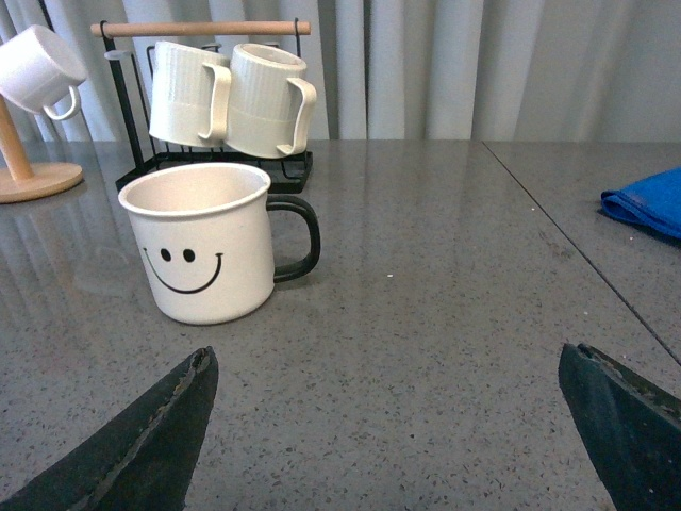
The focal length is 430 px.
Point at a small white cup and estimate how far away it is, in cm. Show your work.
Position in the image: (189, 89)
Endpoints: (186, 144), (194, 48)
Apparent span = √((194 − 186)² + (144 − 48)²) = 96 px
Actual span ≈ 9.6 cm
Distance from the camera = focal length × actual span ÷ apparent span = 430 × 9.6 ÷ 96 = 43.0 cm
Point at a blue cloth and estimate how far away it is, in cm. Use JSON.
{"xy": [649, 202], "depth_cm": 39.7}
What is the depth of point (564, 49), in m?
0.650
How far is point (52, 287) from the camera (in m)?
0.329
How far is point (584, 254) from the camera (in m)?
0.363
